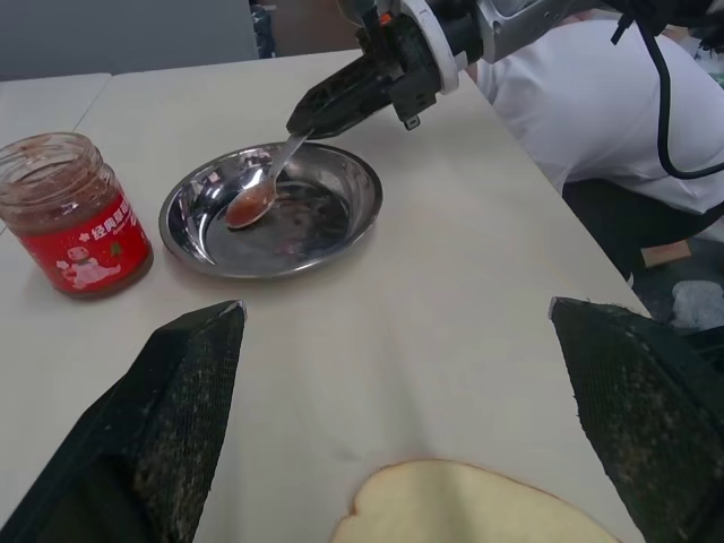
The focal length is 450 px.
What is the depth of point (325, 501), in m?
0.17
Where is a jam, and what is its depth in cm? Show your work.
Position in the image: (66, 208)
Endpoints: (28, 139), (107, 293)
Size in pixels = sqrt((107 - 28)^2 + (293 - 139)^2) = 173 px
Physical size: about 8.9 cm
Distance from the camera = focal length * physical size / size in pixels = 450 * 8.9 / 173 = 23.2 cm
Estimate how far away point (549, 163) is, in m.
0.71
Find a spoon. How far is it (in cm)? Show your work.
Position in the image: (252, 203)
Endpoints: (232, 227), (307, 135)
Size in pixels = sqrt((307 - 232)^2 + (227 - 135)^2) = 119 px
Physical size: about 8.3 cm
Distance from the camera = focal length * physical size / size in pixels = 450 * 8.3 / 119 = 31.4 cm
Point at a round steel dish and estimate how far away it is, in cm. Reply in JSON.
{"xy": [328, 204], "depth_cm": 30.4}
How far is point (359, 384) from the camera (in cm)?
21.3
